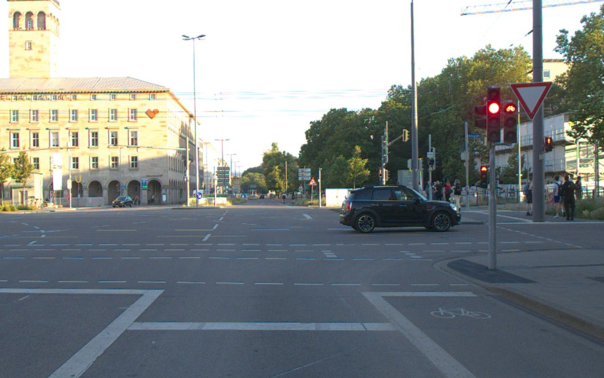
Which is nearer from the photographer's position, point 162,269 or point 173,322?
point 173,322

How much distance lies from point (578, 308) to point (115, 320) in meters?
5.98

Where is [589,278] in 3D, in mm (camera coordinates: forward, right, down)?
(13672, 5230, 1554)

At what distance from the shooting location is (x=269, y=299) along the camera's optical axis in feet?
36.6

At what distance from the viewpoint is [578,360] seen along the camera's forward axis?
7.19 meters

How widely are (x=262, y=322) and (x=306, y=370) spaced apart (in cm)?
242

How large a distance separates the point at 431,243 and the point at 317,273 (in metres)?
7.74

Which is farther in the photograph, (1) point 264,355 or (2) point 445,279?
(2) point 445,279

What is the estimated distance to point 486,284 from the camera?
13.0 meters

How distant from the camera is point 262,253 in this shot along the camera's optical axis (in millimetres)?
18579

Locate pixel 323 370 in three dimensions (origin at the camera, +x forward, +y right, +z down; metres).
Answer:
(6.69, 0.19, 1.57)

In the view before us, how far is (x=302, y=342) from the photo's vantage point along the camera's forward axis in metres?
7.90

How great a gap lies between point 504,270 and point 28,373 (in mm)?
10641

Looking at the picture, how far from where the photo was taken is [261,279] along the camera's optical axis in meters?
13.7

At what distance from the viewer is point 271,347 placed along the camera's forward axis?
25.3 feet

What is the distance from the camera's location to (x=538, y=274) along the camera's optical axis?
14.3 m

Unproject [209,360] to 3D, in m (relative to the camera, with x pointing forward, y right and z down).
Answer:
(7.09, -0.89, 1.58)

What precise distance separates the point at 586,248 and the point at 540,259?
3627mm

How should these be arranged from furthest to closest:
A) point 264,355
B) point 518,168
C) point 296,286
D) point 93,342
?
point 518,168 → point 296,286 → point 93,342 → point 264,355

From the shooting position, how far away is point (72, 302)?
1064 cm

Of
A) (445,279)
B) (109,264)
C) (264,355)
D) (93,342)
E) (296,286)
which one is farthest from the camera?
(109,264)

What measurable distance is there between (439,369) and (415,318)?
9.28ft

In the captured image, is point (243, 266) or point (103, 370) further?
point (243, 266)
